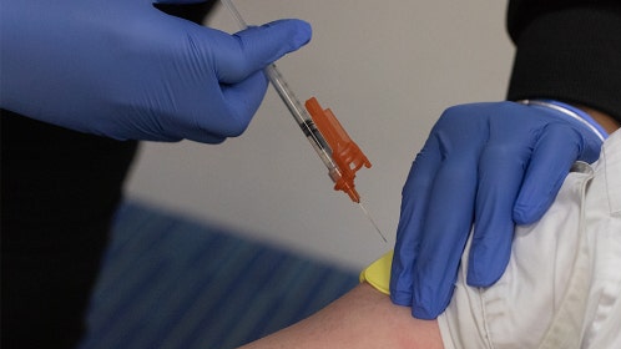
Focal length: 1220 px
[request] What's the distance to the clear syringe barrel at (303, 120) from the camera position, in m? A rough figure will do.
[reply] The clear syringe barrel at (303, 120) sits about 0.65 m away.
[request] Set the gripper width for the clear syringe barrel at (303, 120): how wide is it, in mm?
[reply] 7 mm or so.
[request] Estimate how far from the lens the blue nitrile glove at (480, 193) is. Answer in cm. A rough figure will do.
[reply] I'd say 62 cm.
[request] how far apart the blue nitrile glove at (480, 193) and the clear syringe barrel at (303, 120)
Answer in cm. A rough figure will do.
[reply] Best guess: 11 cm.
